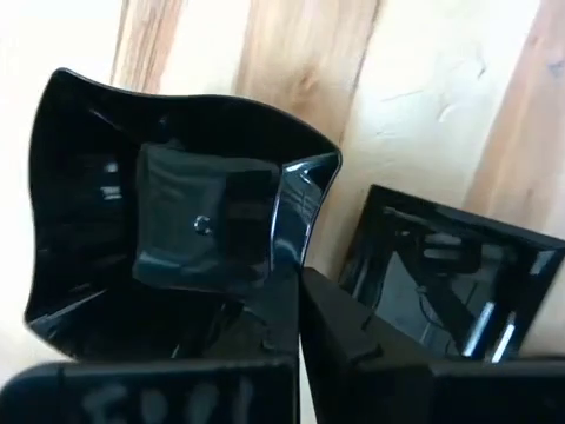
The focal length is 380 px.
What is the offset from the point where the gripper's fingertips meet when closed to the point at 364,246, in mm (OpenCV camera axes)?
(21, -9, 16)

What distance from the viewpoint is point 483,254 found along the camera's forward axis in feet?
0.389

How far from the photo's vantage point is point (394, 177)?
0.126 m

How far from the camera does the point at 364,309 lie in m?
0.078

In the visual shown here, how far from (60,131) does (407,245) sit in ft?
0.368

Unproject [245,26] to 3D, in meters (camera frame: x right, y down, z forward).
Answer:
(-0.012, -0.059, 0.120)

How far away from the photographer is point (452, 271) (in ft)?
0.397

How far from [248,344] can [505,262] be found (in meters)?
0.092

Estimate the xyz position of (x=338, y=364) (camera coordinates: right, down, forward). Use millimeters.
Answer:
(10, 27, 67)

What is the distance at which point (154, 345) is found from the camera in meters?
0.118

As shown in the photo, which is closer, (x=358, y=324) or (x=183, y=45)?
(x=358, y=324)

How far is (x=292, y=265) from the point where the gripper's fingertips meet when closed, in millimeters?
6

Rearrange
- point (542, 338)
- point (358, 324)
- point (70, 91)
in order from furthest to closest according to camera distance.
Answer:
point (542, 338) → point (70, 91) → point (358, 324)

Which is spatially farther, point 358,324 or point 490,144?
point 490,144

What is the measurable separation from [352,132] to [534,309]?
0.077 metres

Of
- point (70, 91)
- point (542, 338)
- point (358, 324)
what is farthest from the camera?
point (542, 338)

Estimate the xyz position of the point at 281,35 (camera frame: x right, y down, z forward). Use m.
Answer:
(0.000, -0.055, 0.120)

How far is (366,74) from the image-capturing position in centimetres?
12.0

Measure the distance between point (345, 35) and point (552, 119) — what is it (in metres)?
0.068

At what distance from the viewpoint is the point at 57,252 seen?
0.383ft

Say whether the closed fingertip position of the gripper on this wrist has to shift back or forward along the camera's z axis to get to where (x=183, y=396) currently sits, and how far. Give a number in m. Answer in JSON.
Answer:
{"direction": "back", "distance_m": 0.074}

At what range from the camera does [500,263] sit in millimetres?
118

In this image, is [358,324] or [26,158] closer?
[358,324]

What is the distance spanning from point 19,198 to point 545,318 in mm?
193

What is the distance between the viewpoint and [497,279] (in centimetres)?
11.8

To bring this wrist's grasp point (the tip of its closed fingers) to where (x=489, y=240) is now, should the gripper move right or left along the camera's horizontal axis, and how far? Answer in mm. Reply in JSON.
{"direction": "right", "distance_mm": 57}

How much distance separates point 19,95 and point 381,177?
0.129m
